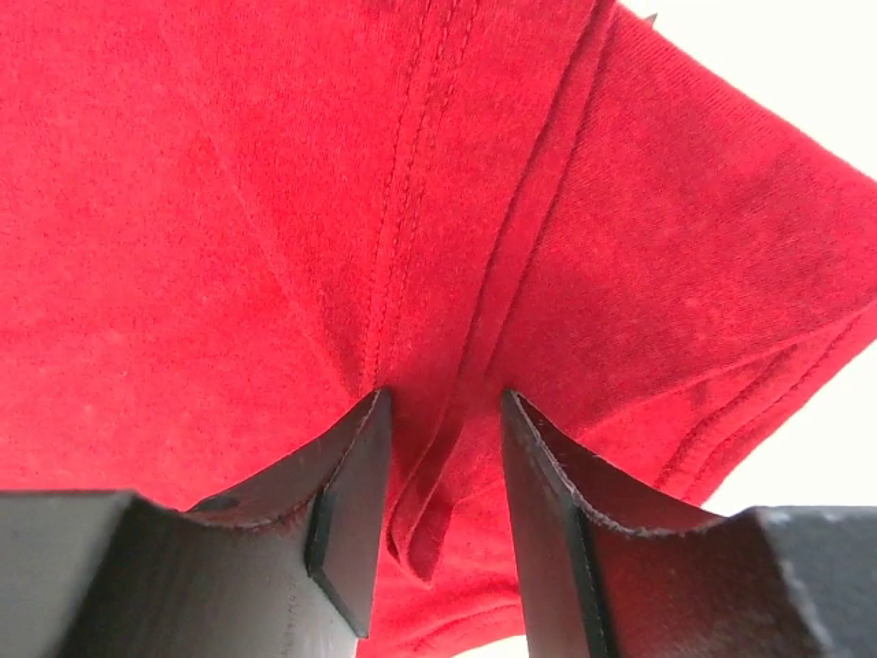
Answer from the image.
**Question:** What's the horizontal offset of the large deep red cloth t-shirt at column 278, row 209 from the tool tip in this view?
[A] 1.4 inches left
[B] 1.4 inches right
**Answer:** A

**Question:** how far ahead along the gripper direction is the large deep red cloth t-shirt
[A] 0.6 inches
[B] 2.9 inches
[C] 1.3 inches
[D] 6.3 inches
**Answer:** A

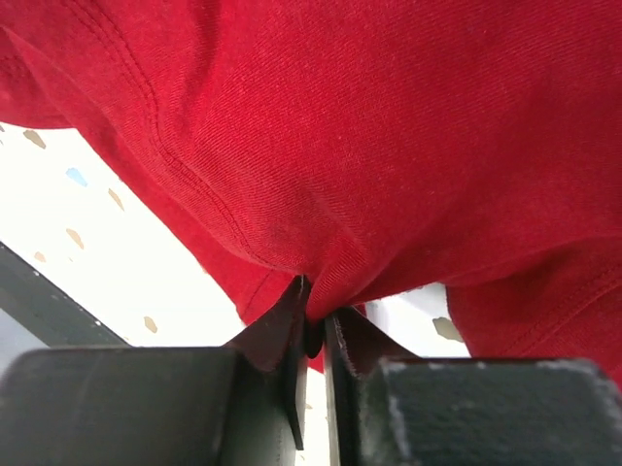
**Question:** What's the horizontal offset of the large deep red cloth t-shirt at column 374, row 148 from the tool tip in this view, in inches?
**Answer:** 0.6 inches right

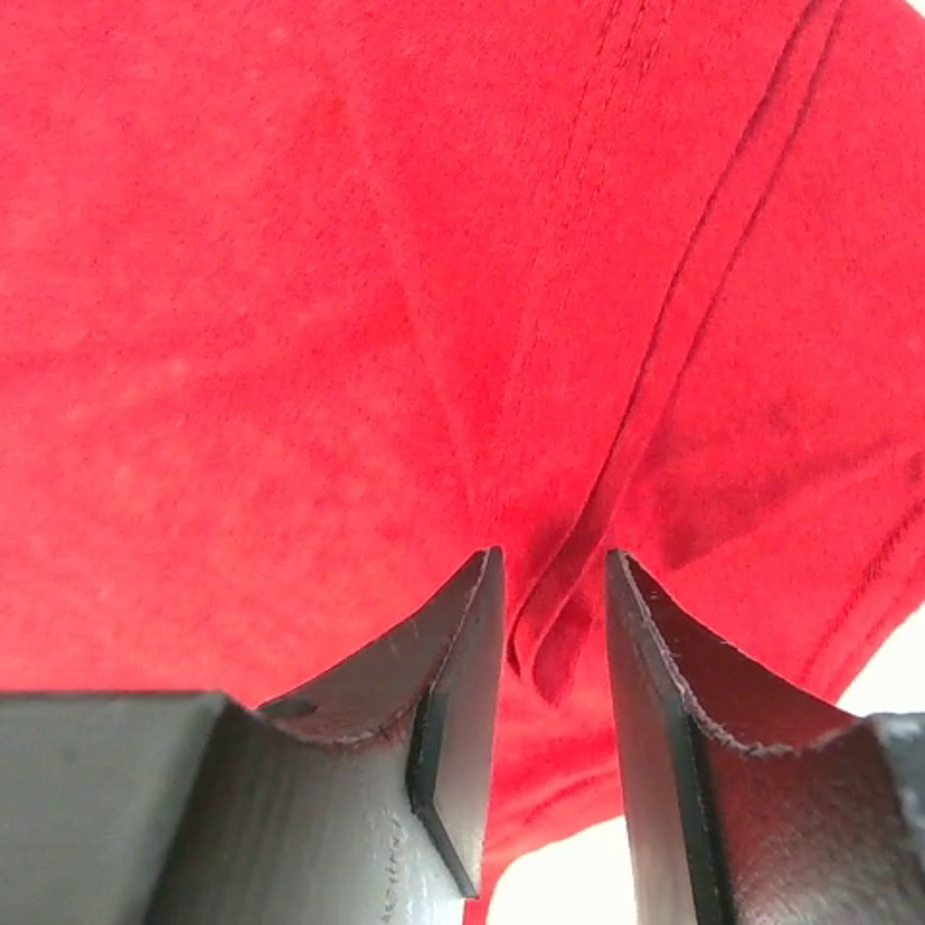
**Question:** What's the horizontal offset of the large deep red cloth t-shirt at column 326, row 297 from the tool tip in this view?
[A] 1.7 inches right
[B] 1.7 inches left
**Answer:** B

